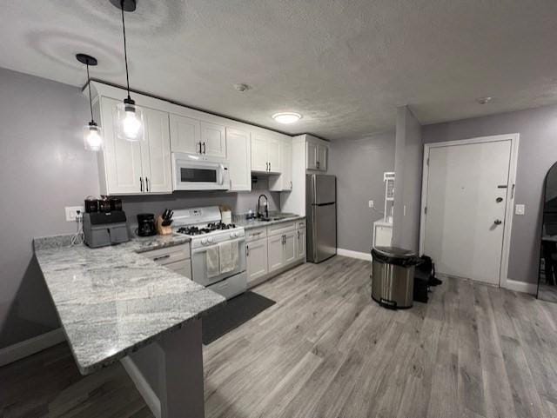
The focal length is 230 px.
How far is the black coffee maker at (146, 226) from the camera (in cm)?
251.6
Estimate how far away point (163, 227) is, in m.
2.604
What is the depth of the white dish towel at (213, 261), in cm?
261.5
